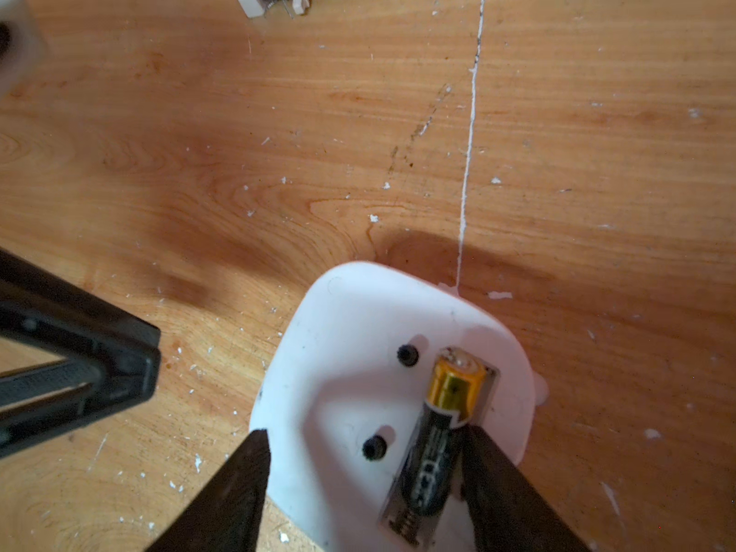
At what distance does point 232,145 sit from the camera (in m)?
0.208

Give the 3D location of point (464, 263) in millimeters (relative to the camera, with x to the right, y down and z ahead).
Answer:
(46, -6, 148)

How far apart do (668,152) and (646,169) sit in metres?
0.011

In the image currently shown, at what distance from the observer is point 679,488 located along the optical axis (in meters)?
0.110

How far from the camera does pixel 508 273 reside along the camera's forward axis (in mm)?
142

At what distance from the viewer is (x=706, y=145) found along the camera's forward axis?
13.2cm

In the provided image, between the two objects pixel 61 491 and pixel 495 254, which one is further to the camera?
pixel 61 491

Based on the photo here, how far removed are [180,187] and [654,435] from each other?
0.278 metres

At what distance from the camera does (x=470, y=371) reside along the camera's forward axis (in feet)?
0.294

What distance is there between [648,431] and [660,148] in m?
0.112

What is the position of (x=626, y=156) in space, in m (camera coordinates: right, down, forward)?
(0.117, -0.051, 0.139)

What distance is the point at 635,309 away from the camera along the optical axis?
0.125 meters

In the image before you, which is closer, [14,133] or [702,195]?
[702,195]

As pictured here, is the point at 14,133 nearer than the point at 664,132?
No

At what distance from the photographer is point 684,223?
128 mm

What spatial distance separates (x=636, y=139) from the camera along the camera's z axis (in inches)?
5.50

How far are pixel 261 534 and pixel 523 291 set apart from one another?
0.522 feet

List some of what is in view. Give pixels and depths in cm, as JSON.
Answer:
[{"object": "alarm", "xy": [356, 343], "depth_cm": 10.9}, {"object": "battery", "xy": [442, 430], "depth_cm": 8.9}]
